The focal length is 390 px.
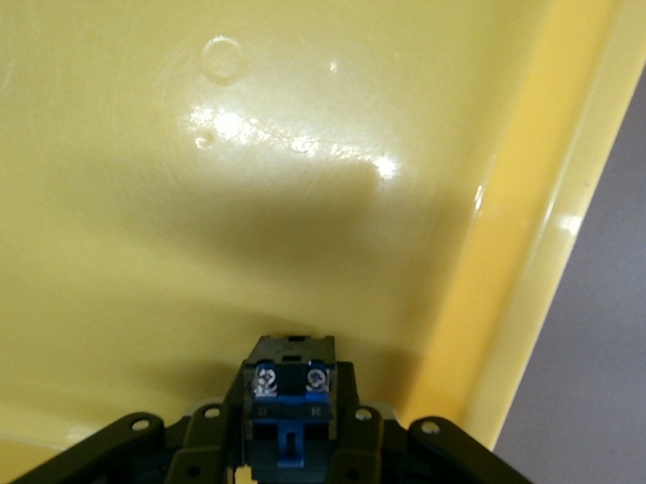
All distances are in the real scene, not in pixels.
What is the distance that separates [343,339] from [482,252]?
64mm

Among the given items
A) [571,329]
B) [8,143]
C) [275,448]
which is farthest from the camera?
[571,329]

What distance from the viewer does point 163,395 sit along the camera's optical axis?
0.16 meters

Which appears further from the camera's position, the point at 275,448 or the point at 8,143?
the point at 8,143

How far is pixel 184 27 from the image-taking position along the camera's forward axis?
139mm

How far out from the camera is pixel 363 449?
0.10 m

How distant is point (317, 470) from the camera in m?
0.12

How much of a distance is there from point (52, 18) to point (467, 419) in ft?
0.68

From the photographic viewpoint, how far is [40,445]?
16.3cm

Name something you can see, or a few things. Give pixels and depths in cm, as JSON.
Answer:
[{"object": "button", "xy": [292, 403], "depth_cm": 12.1}]

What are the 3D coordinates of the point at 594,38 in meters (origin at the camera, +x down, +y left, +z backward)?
(-0.067, -0.087, -0.126)

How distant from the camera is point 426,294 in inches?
6.20

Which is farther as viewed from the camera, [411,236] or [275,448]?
[411,236]

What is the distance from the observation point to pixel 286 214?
0.495 feet

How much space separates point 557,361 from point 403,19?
6.00 inches

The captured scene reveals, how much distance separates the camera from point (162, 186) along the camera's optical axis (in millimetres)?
148

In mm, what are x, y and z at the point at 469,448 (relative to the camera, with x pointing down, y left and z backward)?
(53, -37, -100)

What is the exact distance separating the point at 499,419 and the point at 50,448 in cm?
18.1
